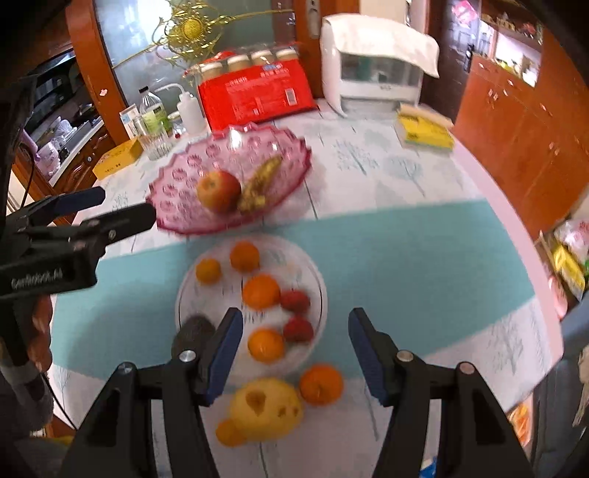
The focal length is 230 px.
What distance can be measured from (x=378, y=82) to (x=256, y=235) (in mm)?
484

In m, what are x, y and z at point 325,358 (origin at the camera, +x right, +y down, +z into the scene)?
(0.034, 0.120, 0.235)

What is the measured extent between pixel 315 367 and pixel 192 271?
216 millimetres

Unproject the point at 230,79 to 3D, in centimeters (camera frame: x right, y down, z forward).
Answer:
(-15.4, -41.4, 40.2)

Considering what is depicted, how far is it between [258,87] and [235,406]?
2.012ft

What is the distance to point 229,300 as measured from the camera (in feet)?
0.92

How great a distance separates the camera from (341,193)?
0.36 metres

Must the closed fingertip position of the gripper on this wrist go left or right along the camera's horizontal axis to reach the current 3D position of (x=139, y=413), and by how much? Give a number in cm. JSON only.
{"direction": "left", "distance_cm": 5.7}

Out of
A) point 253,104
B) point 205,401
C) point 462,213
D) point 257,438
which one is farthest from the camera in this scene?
point 253,104

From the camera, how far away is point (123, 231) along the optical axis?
0.10m

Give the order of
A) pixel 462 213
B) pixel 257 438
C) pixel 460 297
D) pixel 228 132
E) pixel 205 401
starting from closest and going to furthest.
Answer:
pixel 205 401 → pixel 257 438 → pixel 460 297 → pixel 462 213 → pixel 228 132

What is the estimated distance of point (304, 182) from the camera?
382mm

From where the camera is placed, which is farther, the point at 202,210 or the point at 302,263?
the point at 202,210

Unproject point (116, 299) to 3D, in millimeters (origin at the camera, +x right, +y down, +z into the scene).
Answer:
(-302, 79, 287)

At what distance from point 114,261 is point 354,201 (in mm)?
454

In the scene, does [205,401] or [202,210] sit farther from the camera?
[202,210]

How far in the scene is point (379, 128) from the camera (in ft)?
1.58

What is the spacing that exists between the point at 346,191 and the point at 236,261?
0.22 m

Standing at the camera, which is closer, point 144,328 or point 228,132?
point 144,328

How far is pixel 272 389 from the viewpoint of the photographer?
0.18 meters

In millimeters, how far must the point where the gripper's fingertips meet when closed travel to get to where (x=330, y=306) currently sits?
146

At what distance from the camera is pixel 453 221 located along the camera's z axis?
319 mm

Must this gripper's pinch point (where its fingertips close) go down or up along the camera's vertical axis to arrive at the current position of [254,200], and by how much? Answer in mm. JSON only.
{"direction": "up", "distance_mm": 107}

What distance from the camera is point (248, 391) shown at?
18.4 centimetres

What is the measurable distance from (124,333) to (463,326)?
493mm

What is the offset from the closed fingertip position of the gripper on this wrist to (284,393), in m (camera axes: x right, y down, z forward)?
(-0.011, 0.092, 0.049)

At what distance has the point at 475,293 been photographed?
0.822 feet
